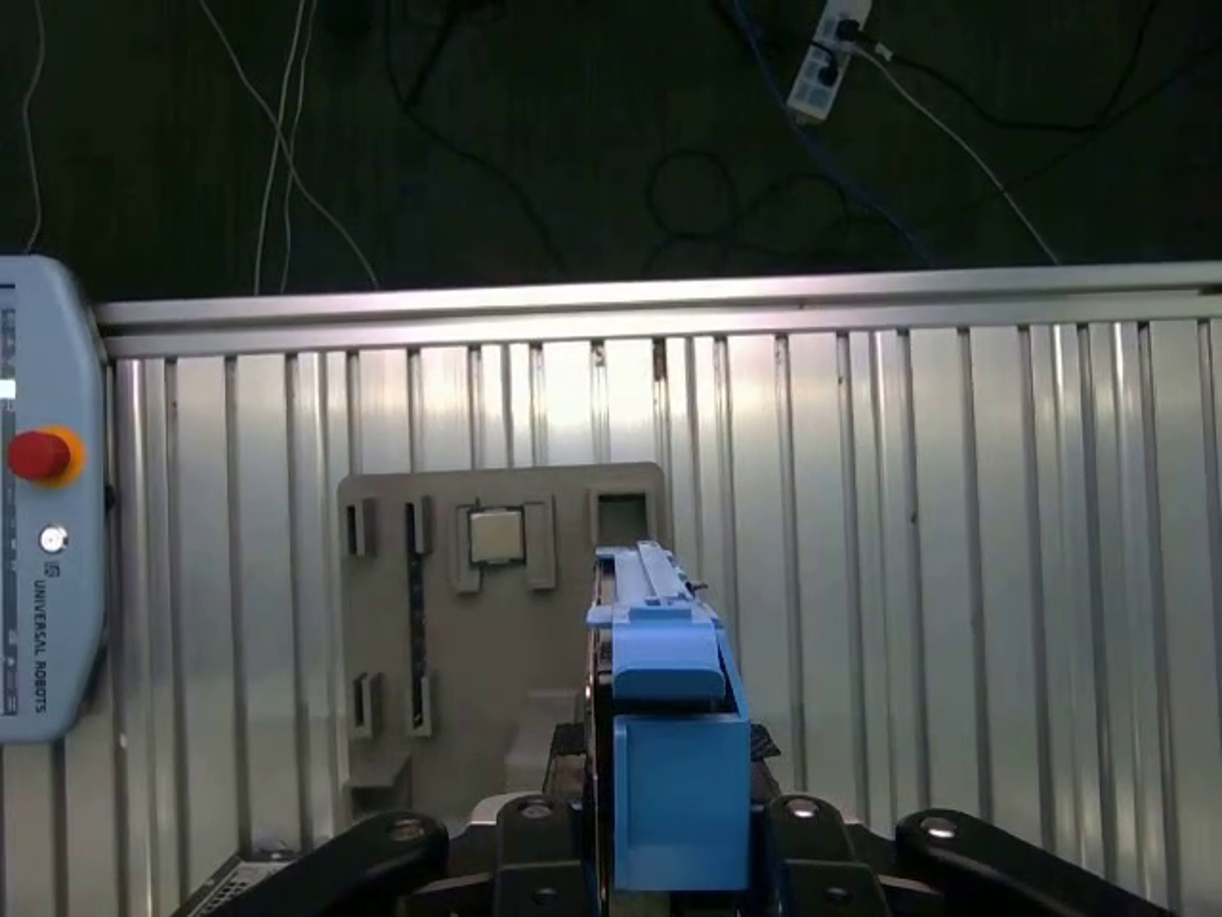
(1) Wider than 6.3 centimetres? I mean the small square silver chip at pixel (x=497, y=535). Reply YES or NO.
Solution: NO
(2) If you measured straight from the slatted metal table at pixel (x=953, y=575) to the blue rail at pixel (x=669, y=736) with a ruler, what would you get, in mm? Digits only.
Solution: 436
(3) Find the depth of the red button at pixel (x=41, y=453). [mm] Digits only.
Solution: 437
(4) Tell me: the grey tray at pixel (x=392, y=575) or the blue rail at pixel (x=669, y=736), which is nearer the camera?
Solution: blue rail
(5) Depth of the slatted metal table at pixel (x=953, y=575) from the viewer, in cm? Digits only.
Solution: 49.2
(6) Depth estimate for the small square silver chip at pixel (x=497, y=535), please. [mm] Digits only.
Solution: 473
